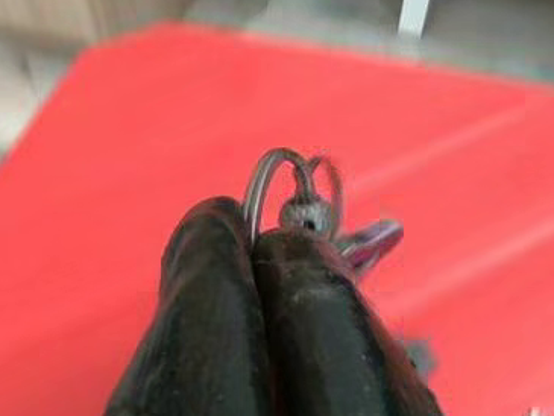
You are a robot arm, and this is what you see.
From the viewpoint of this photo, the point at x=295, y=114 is 25.2 cm away.
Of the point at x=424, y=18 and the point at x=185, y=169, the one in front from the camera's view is the point at x=185, y=169.
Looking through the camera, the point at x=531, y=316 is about 19.9 cm away.
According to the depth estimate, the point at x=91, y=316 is 19.8 cm from the camera.
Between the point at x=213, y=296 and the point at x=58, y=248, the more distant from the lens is the point at x=58, y=248.
